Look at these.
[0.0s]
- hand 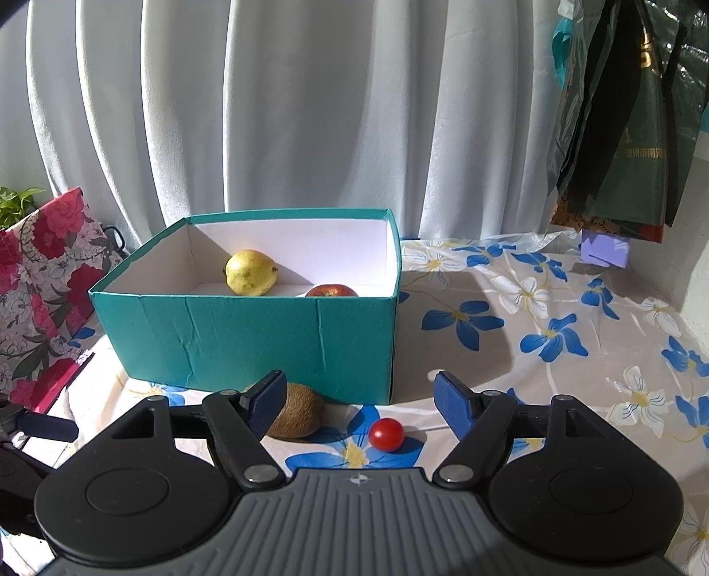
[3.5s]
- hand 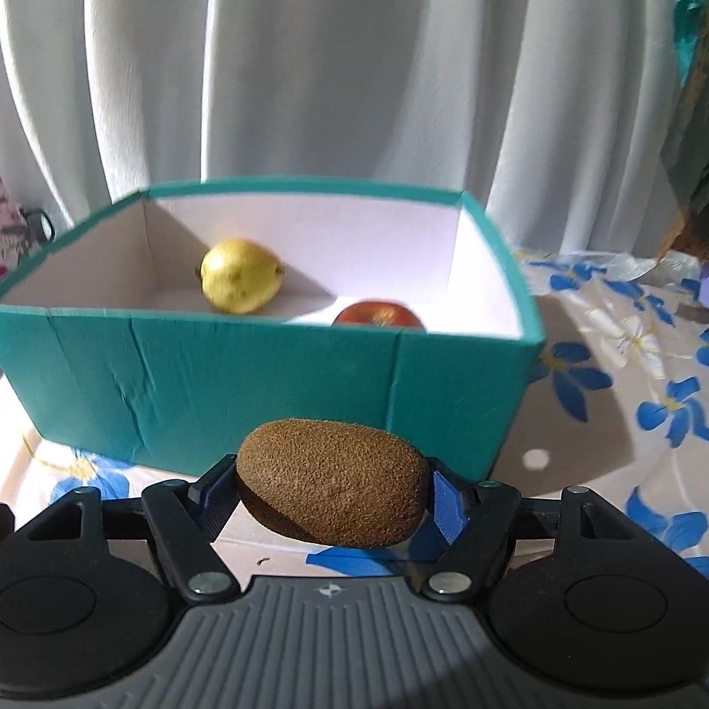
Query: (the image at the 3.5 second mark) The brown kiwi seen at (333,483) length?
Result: 5.8 cm
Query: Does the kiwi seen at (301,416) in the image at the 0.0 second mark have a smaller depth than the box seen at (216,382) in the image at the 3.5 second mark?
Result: no
